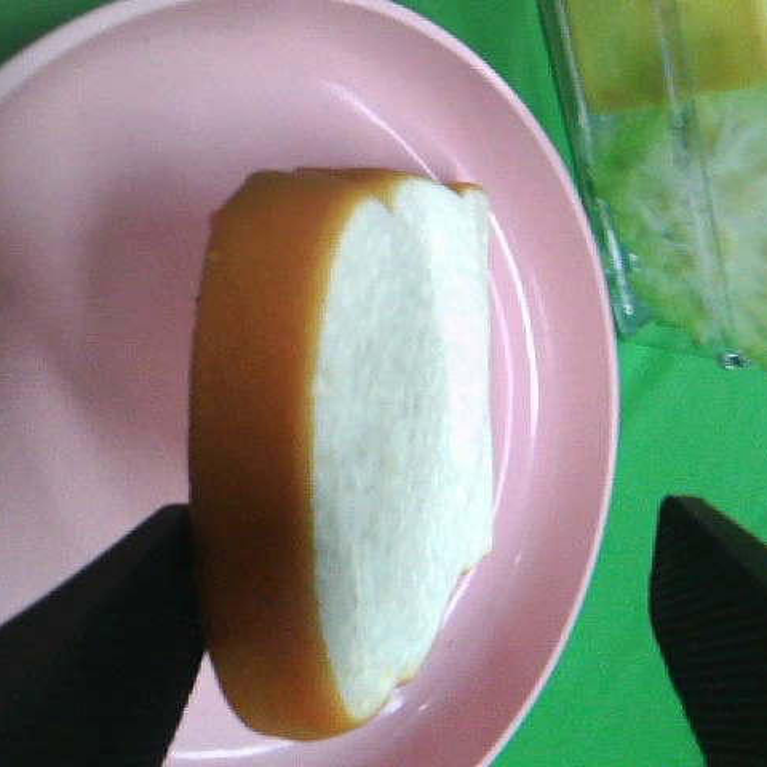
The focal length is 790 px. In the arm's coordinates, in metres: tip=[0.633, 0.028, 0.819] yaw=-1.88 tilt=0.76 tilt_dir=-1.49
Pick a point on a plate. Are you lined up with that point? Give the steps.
Plate: pixel (74, 179)
Where the gripper would land if lowered vertically: (181, 453)
Offset right in the picture ≈ -0.023 m
Offset up in the picture ≈ 0.060 m
Picture right, in the arm's axes = (cos(yaw), sin(yaw)) = (cos(-1.88), sin(-1.88)) = (-0.304, -0.953)
Picture up, in the arm's axes = (-sin(yaw), cos(yaw)) = (0.953, -0.304)
Move = offset right × picture right + offset up × picture up = -0.023 × (-0.304, -0.953) + 0.060 × (0.953, -0.304) = (0.064, 0.004) m
New position = tip + move = (0.633, 0.028) + (0.064, 0.004) = (0.697, 0.032) m
Distance to move = √(0.064² + 0.004²) = 0.064 m
Lined up (within 0.02 m)? 0.064 ≥ 0.02, so no
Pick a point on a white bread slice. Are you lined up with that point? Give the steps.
White bread slice: pixel (341, 435)
Where the gripper would land if lowered vertically: (181, 453)
Offset right in the picture ≈ -0.017 m, after correcting for the viewing angle (in raw pixels, the point is right of the landing spot)
Offset up in the picture ≈ 0.021 m
Picture right, in the arm's axes = (cos(yaw), sin(yaw)) = (cos(-1.88), sin(-1.88)) = (-0.304, -0.953)
Picture up, in the arm's axes = (-sin(yaw), cos(yaw)) = (0.953, -0.304)
Move = offset right × picture right + offset up × picture up = -0.017 × (-0.304, -0.953) + 0.021 × (0.953, -0.304) = (0.025, 0.010) m
New position = tip + move = (0.633, 0.028) + (0.025, 0.010) = (0.658, 0.038) m
Distance to move = √(0.025² + 0.010²) = 0.027 m
Lined up (within 0.02 m)? 0.027 ≥ 0.02, so no
